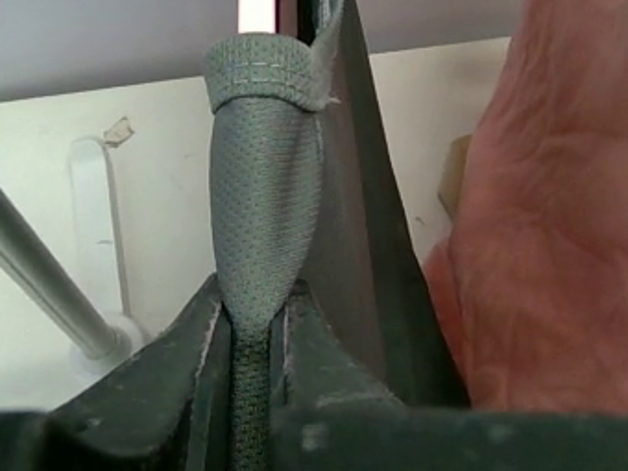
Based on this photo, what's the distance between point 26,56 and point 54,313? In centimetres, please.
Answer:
29.5 centimetres
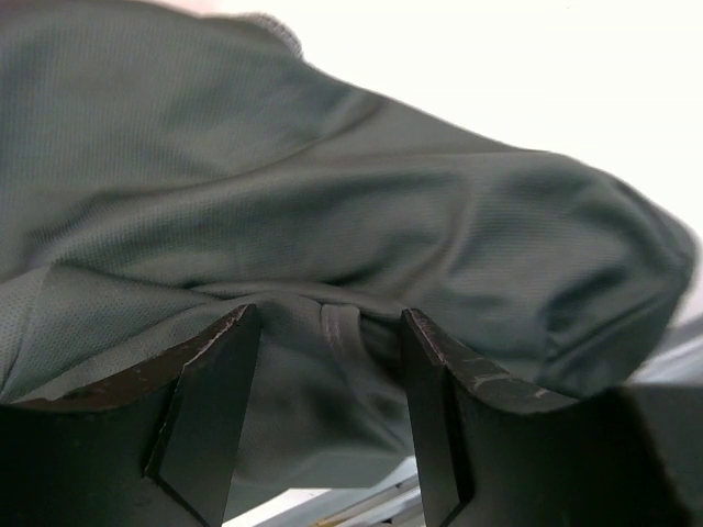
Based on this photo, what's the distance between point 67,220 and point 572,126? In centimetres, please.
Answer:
20.4 centimetres
